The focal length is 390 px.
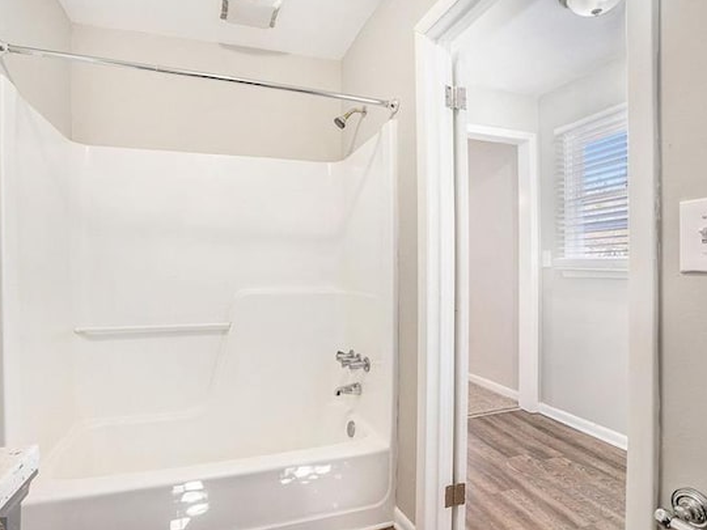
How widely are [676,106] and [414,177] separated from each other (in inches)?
38.5

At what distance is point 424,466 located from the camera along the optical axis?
1526 mm

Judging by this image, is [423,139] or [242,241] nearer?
[423,139]

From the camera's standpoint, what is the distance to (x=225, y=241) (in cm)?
229

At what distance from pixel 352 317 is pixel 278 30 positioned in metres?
1.69

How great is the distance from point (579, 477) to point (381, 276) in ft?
5.22

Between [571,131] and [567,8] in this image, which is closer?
[567,8]

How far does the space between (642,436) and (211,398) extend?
2.02m

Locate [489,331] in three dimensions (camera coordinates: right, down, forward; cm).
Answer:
(125, 62, 367)

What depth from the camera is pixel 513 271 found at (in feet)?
11.0

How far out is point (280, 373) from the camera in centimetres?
229

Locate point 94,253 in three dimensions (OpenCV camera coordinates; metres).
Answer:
(-1.38, -0.06, 2.07)

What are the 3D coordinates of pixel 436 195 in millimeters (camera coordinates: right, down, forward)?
(321, -269, 1541)

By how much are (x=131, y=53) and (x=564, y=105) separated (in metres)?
2.93

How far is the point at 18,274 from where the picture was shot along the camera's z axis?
4.86 feet

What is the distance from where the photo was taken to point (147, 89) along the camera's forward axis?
226 cm

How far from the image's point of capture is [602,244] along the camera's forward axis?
2713 millimetres

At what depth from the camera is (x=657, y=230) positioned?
0.75 m

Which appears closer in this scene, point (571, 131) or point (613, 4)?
point (613, 4)

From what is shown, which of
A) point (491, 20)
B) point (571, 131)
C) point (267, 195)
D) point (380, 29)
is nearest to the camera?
point (491, 20)

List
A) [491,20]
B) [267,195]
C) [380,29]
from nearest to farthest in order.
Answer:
[491,20], [380,29], [267,195]

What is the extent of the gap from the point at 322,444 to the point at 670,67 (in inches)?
85.2

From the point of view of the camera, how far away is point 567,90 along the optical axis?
2.93m
